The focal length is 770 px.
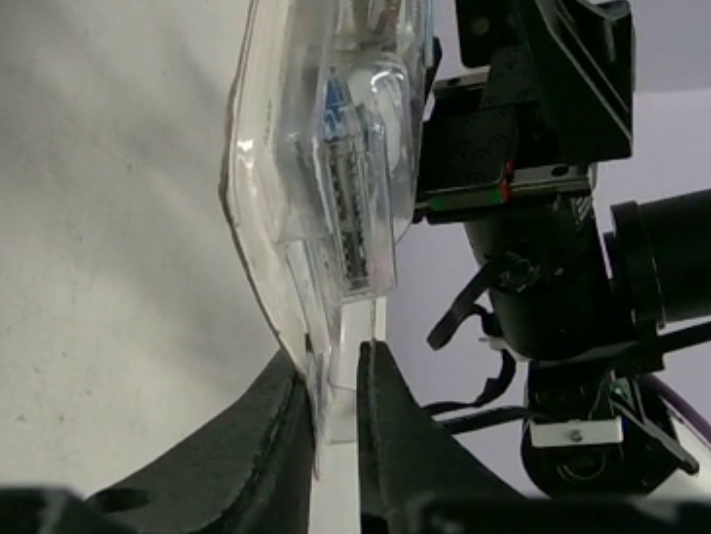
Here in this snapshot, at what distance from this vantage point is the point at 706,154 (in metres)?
0.924

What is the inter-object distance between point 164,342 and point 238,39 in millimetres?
219

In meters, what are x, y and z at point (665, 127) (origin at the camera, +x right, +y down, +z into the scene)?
(0.388, -0.175, 0.949)

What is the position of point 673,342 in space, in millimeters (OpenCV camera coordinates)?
(142, 33, 339)

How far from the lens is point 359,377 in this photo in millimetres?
121

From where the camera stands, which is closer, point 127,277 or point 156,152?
point 127,277

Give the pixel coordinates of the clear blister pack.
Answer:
(334, 137)

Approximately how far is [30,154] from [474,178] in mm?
169

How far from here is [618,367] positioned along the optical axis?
1.129 ft

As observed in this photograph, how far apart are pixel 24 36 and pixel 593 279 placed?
0.254 metres

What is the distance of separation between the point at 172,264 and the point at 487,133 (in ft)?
0.620

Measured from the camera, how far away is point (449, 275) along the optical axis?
0.960m

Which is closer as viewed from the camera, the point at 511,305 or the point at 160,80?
the point at 511,305

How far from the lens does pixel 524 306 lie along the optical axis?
342 mm

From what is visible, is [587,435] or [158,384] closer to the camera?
[587,435]

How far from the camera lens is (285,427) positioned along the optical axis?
0.098 metres

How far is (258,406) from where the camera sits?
0.346ft

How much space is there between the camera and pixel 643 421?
1.144ft
